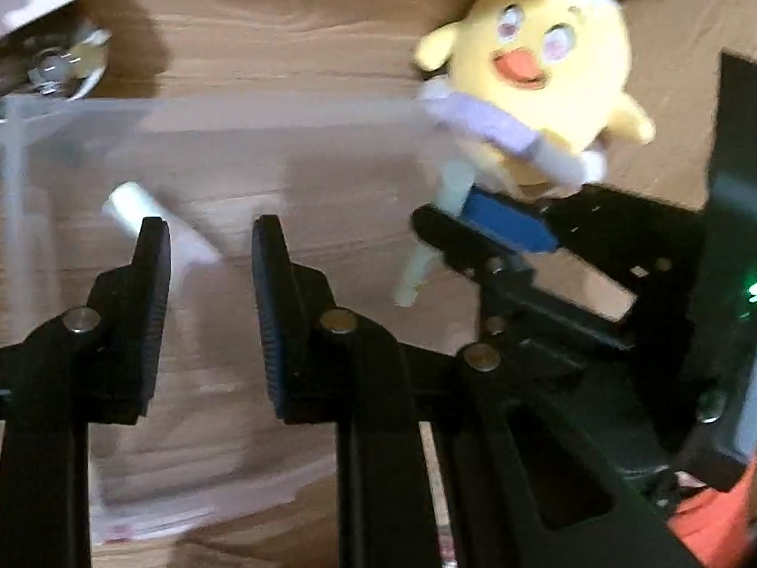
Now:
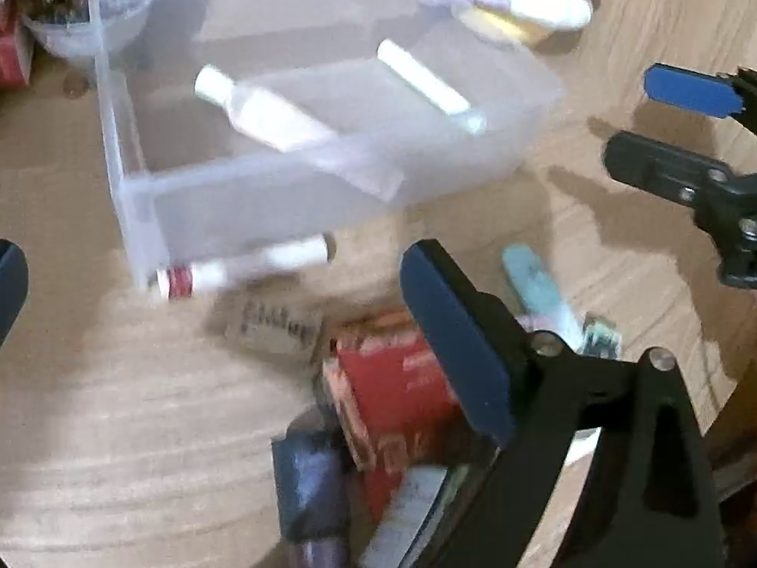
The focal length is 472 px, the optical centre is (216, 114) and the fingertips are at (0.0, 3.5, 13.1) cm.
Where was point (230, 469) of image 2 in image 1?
out of view
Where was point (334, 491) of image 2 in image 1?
out of view
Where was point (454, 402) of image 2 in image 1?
out of view
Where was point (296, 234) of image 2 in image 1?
[246, 466]
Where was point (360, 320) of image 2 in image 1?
out of view
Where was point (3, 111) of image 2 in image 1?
out of view
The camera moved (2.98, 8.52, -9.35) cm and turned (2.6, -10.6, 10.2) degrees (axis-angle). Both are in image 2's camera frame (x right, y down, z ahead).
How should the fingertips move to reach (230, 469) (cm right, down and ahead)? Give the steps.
Match in image 1: out of view, so can't triangulate
Depth by eye ≈ 15.0 cm
Right of the camera ≈ 0.6 cm
Down from the camera ≈ 14.3 cm
From the fingertips = (right, down, depth) - fingertips = (0.6, 14.3, 15.0) - (0.0, 3.5, 13.1) = (0.6, 10.8, 1.9) cm
Between the fingers? no
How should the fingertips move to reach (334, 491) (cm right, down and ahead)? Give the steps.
Match in image 1: out of view, so can't triangulate
Depth by eye ≈ 12.4 cm
Right of the camera ≈ 4.2 cm
Down from the camera ≈ 13.4 cm
From the fingertips = (right, down, depth) - fingertips = (4.2, 13.4, 12.4) - (0.0, 3.5, 13.1) = (4.2, 9.9, -0.7) cm
Between the fingers? no
